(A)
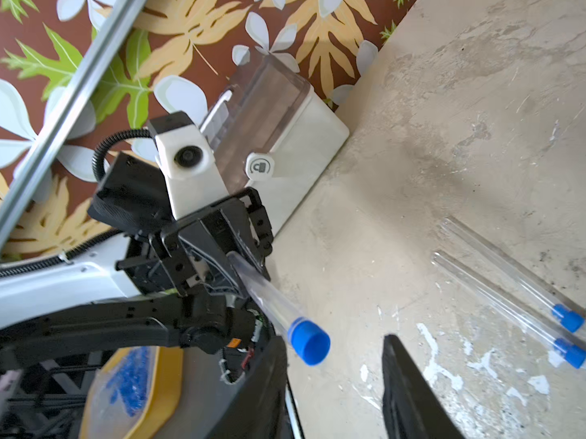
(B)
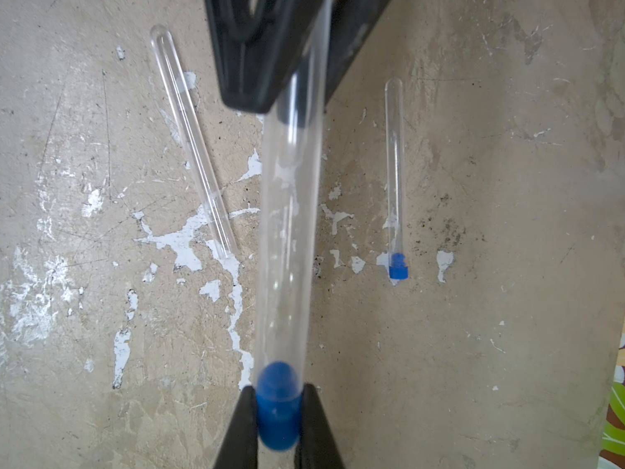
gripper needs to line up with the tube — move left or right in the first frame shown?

right

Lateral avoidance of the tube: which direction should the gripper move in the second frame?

right

